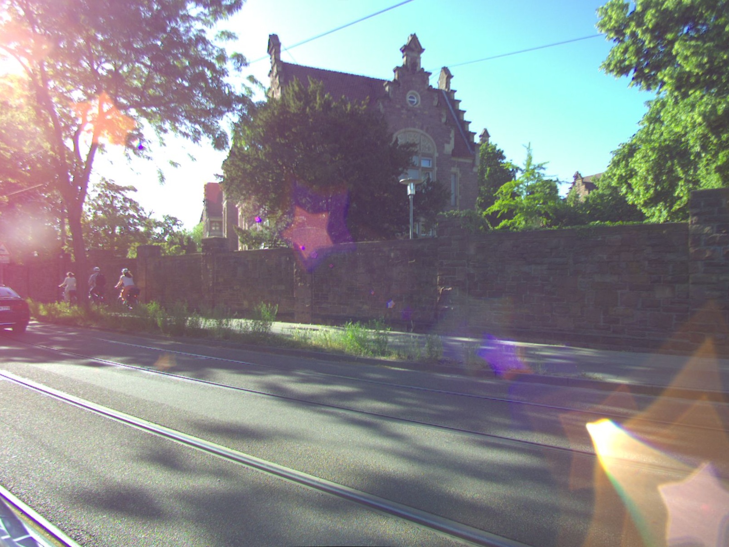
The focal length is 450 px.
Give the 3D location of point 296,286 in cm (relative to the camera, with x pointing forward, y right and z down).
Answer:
(1355, -205, 38)

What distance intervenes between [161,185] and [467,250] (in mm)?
14734

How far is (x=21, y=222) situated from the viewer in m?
35.2

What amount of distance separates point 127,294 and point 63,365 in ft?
33.3

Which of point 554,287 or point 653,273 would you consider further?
point 554,287

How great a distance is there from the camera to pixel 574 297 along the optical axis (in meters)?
9.18

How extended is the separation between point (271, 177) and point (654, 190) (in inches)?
536

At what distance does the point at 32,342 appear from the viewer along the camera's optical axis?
1134 cm

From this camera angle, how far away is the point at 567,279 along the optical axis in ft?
30.3

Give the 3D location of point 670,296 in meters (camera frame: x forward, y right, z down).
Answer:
(8.26, 5.39, 0.39)

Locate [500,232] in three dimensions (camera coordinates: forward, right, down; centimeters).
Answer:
(1019, 300, -89)

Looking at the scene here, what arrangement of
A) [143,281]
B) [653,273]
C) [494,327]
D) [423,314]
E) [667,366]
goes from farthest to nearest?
1. [143,281]
2. [423,314]
3. [494,327]
4. [653,273]
5. [667,366]

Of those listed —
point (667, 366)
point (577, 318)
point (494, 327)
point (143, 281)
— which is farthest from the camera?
point (143, 281)

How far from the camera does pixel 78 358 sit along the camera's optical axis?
8775 mm

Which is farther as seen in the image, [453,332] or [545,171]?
[545,171]

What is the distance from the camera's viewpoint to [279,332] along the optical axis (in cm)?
1162

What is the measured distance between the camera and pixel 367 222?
18756 mm

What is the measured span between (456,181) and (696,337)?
31097 mm

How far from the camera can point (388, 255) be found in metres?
11.8

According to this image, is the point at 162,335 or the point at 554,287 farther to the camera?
the point at 162,335

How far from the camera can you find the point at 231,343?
1014cm

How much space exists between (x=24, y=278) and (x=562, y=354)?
31452 mm

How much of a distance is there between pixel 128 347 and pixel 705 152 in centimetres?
1683
